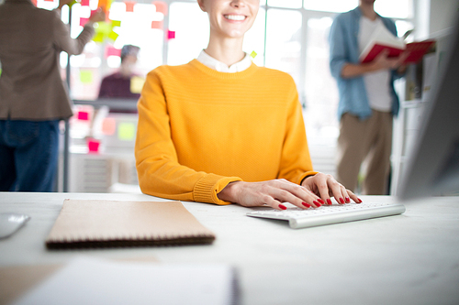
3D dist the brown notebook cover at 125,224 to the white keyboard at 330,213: 33.3 centimeters.
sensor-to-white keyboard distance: 85.2 centimeters.
